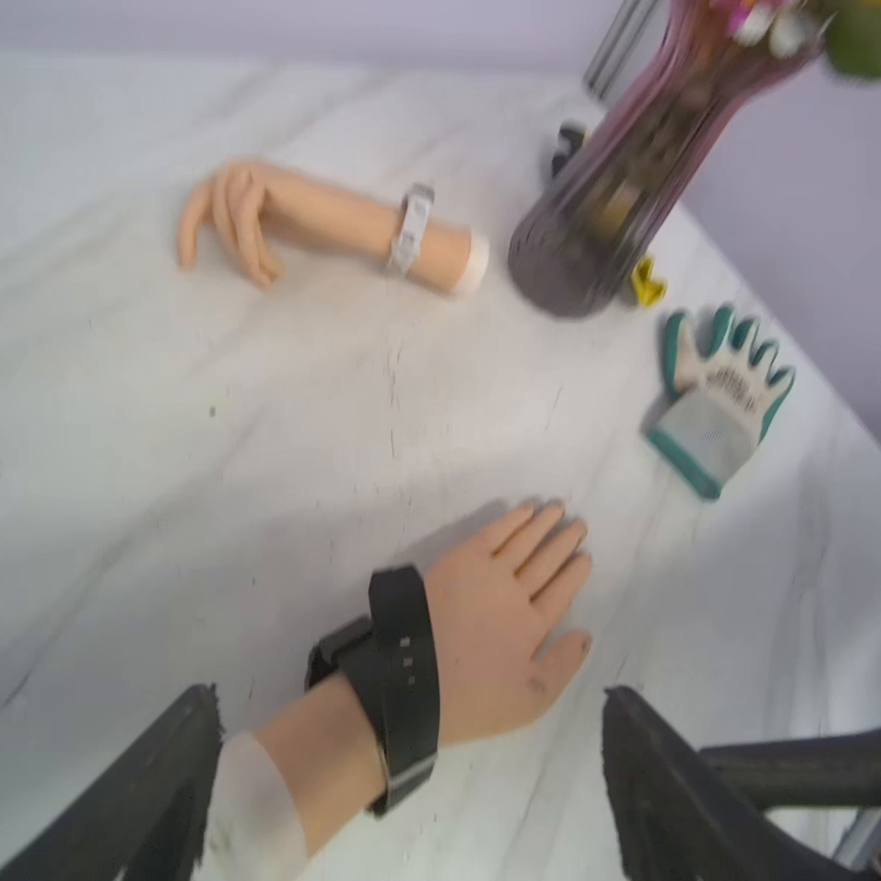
Suppose a robot drags the vase a little to the left. Relative to the image, is that toward the centre or away from the centre?

Toward the centre.

Suppose the image is mirrored top-to-bottom; is the vase then positioned higher in it than the black watch seen at (380, 650)?

No.

Turn this picture upside down. Is the black watch seen at (380, 650) then on the left or right of the vase?

Right.

In a nearest-first ordering of the vase and the black watch seen at (380, 650) by distance from the camera, would placing the black watch seen at (380, 650) second be wrong or correct?

Wrong.

Under the convention that brightness falls off with distance from the lens in a depth image, which object shows up more brightly, the black watch seen at (380, 650) or the white watch seen at (420, 197)?

The black watch.

